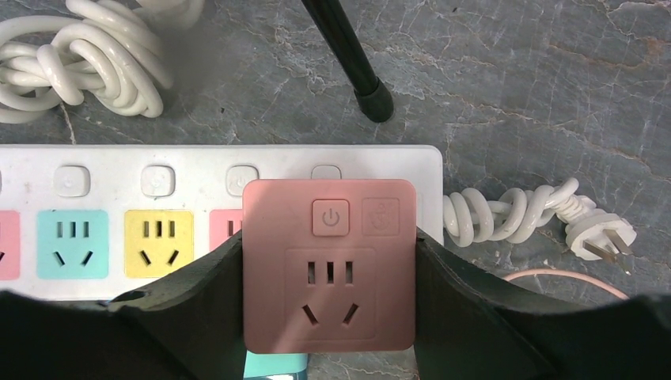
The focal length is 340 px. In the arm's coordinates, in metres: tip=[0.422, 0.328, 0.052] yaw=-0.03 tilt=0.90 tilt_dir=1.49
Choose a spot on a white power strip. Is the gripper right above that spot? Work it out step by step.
White power strip: at (75, 189)
Going straight down, the gripper lands at: (331, 230)
Offset right in the image ≈ -0.125 m
Offset up in the image ≈ 0.018 m
Image right, in the arm's axes = (cos(yaw), sin(yaw)) = (cos(-0.03), sin(-0.03)) = (1.000, -0.030)
Image up, in the arm's axes = (-sin(yaw), cos(yaw)) = (0.030, 1.000)
Move = offset right × image right + offset up × image up = -0.125 × (1.000, -0.030) + 0.018 × (0.030, 1.000) = (-0.124, 0.022) m
Target = tip + move = (0.422, 0.328) + (-0.124, 0.022) = (0.298, 0.350) m
Distance to move = √((-0.124)² + 0.022²) = 0.126 m
Lined up (within 0.02 m)? 0.126 ≥ 0.02, so no
